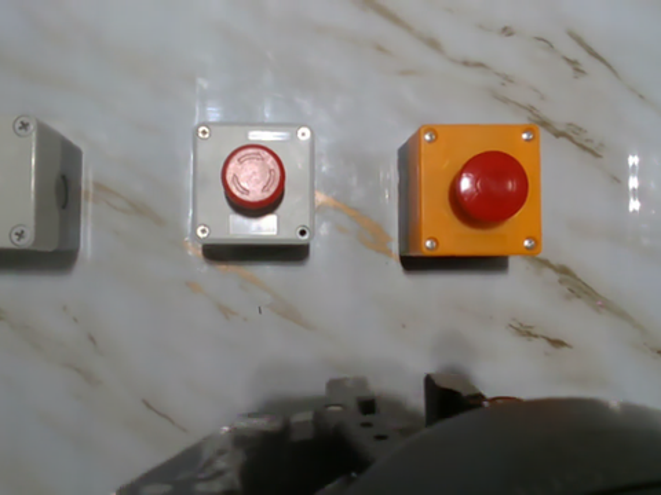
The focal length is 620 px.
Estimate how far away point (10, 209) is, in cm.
34.0
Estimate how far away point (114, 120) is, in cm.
42.7
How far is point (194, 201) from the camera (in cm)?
36.1
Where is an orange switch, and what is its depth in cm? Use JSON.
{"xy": [468, 164], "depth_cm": 35.1}
